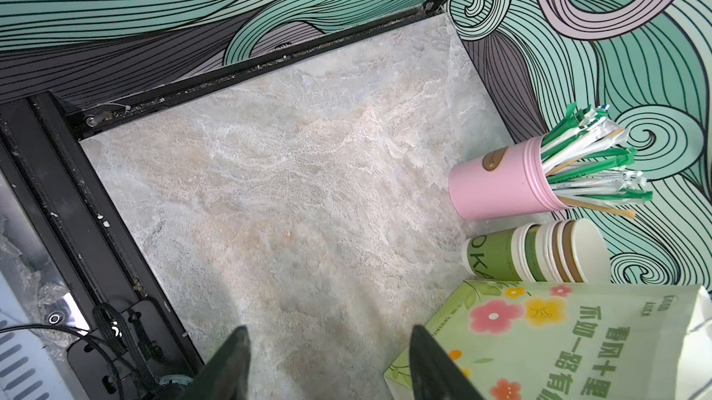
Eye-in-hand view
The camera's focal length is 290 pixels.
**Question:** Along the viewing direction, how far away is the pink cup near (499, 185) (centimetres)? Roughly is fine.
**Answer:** 44 cm

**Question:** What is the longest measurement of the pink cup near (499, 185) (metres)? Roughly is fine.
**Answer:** 0.15 m

